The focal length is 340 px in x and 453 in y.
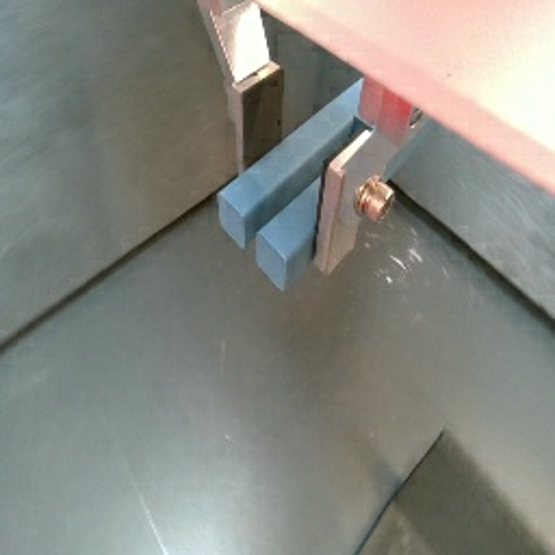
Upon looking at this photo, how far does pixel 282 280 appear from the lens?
0.126 meters

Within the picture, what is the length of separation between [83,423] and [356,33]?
21.3 cm

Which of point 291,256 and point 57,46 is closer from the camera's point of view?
point 291,256

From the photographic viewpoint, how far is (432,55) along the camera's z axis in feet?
0.191

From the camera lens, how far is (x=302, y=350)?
22.5 centimetres

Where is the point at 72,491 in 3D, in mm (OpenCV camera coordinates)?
(-110, 88, 186)

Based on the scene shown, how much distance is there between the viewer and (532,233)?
0.760 feet

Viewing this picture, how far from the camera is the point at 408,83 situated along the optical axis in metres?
0.062

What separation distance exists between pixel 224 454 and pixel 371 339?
110 mm

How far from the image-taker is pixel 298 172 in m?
0.146

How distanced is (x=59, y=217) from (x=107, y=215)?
2.9cm

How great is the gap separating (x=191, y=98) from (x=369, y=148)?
19.9 centimetres

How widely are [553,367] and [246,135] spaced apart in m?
0.230

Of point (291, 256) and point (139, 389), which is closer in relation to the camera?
point (291, 256)

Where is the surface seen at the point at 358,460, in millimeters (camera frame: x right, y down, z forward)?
(50, 78, 194)

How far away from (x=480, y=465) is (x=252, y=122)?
0.623 feet

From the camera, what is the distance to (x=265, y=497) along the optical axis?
18.5 centimetres

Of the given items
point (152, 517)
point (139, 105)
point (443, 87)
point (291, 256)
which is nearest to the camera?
point (443, 87)

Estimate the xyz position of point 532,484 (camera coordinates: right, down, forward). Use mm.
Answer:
(147, 87, 190)

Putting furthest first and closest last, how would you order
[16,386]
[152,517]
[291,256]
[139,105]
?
1. [139,105]
2. [16,386]
3. [152,517]
4. [291,256]

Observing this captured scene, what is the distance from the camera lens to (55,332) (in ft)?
0.750

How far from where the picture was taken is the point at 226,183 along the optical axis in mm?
286

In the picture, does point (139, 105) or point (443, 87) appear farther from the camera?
point (139, 105)
